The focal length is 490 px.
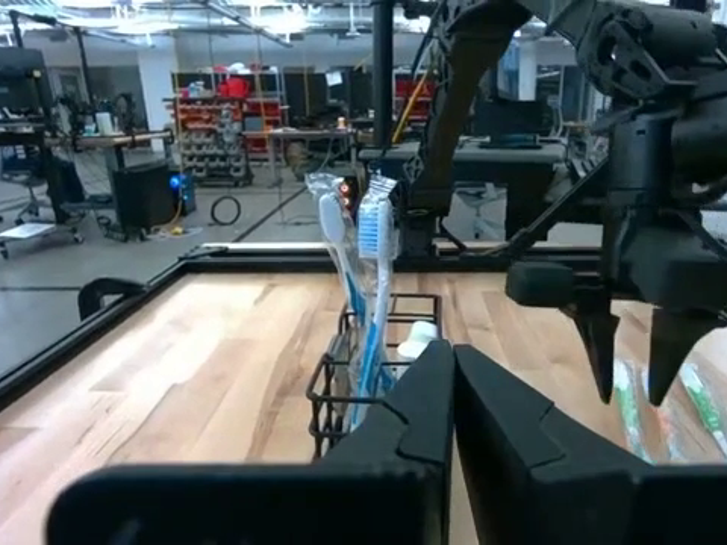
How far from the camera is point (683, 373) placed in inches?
17.48

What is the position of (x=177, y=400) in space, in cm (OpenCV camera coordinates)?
(-17.2, 12.0, 47.4)

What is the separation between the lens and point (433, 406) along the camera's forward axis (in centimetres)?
7.3

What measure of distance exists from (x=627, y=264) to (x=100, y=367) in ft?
1.689

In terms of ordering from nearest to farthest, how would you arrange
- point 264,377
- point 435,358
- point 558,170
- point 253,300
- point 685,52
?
point 435,358 → point 685,52 → point 264,377 → point 253,300 → point 558,170

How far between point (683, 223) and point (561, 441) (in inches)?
11.95

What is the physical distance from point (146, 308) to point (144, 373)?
0.183 m

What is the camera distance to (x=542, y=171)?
3.478ft

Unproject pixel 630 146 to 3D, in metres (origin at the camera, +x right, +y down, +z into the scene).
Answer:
(0.179, -0.085, 0.313)

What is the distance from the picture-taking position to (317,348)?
548 millimetres

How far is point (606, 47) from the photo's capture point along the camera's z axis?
319 millimetres

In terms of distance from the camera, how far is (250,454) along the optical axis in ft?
1.325

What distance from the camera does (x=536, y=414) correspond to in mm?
69

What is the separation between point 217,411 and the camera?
0.455 m

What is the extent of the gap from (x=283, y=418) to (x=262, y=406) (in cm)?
2.9

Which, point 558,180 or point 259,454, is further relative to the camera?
point 558,180

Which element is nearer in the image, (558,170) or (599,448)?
(599,448)
